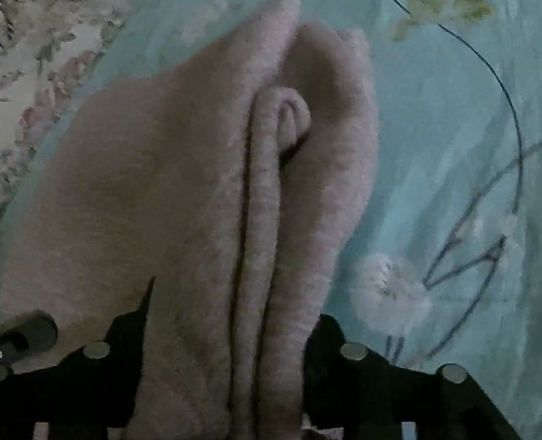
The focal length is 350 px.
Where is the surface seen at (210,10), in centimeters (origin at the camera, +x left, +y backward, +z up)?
(5.5, -29.3, 20.6)

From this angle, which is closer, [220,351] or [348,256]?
[220,351]

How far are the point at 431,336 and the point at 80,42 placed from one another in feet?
2.00

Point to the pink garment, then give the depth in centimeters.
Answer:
[227, 187], 10.0 centimeters

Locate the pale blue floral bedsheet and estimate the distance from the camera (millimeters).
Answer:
(509, 108), 133 millimeters

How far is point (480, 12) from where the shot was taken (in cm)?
15.0

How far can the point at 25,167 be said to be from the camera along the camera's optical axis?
470mm

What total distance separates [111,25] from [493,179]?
58.0 centimetres

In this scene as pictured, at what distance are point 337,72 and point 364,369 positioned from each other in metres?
0.10

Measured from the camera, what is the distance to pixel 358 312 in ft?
0.45

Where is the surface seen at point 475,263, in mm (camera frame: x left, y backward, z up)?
(-84, -123, -18)

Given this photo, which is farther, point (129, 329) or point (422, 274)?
point (422, 274)

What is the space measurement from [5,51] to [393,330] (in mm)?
724

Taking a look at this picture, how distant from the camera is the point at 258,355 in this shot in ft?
0.28

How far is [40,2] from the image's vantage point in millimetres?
481

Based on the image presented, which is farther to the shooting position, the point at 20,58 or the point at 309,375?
the point at 20,58

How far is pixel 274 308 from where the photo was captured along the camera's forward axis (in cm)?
9.0

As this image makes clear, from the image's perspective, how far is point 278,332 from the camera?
3.41 inches

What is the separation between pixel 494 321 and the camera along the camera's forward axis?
10.9 cm
